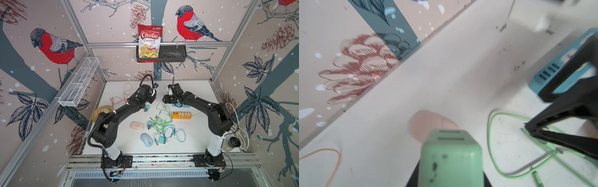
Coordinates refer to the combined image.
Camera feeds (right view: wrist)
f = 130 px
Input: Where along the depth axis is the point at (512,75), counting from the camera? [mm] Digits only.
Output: 289
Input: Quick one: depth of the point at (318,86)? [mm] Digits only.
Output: 337
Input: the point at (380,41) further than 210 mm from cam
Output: yes
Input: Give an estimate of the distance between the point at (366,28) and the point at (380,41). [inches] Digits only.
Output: 1.7
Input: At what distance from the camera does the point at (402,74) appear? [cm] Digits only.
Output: 37.3
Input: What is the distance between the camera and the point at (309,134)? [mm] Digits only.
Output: 394
